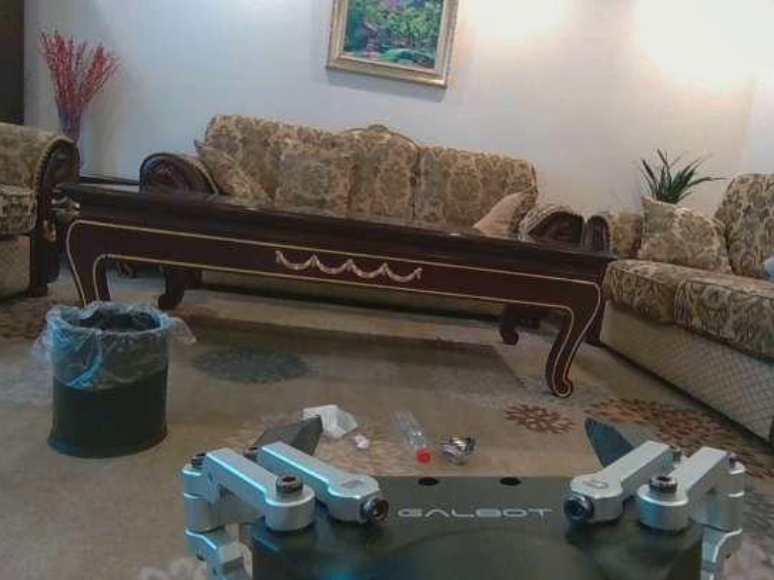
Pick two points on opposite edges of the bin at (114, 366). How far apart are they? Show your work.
Real size ≈ 33.8 cm
Edges: (114, 304), (114, 455)
Size in pixels = 455 − 304 = 151 px
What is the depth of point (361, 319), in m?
2.699
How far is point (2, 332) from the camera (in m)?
1.799
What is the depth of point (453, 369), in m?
2.072
